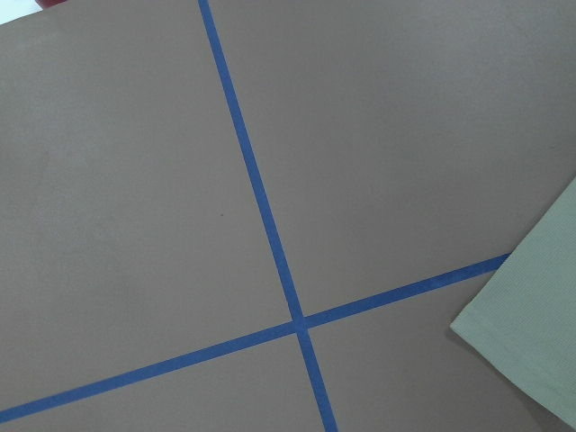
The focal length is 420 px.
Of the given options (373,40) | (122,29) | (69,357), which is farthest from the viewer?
(122,29)

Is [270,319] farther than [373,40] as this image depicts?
No

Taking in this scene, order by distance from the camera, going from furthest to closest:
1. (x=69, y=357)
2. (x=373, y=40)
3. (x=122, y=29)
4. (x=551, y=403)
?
(x=122, y=29) → (x=373, y=40) → (x=69, y=357) → (x=551, y=403)

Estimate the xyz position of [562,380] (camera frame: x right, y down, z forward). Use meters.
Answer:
(0.211, 0.125, 0.321)

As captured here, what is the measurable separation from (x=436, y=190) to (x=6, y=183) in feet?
1.336

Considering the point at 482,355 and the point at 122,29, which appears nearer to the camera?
the point at 482,355

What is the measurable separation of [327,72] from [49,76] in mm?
286

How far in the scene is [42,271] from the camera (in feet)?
1.264

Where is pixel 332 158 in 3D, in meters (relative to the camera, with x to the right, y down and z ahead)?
(0.040, -0.054, 0.381)

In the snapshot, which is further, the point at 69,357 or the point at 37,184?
the point at 37,184

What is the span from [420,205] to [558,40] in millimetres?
205

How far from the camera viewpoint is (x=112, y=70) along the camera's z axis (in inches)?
16.71

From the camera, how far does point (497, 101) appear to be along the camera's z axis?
377 millimetres

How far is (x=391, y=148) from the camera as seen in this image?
37.8cm

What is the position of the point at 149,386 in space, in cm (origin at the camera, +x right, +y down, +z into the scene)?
(-11.7, 14.2, 35.4)

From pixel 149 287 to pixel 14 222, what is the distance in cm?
15.2

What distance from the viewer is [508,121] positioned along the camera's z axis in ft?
1.221

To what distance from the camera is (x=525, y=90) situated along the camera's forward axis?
14.84 inches

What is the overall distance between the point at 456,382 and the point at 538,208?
161 millimetres

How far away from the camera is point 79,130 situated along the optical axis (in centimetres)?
41.3

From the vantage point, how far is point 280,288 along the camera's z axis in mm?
360

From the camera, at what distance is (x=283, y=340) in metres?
0.351

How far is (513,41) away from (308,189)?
9.31 inches
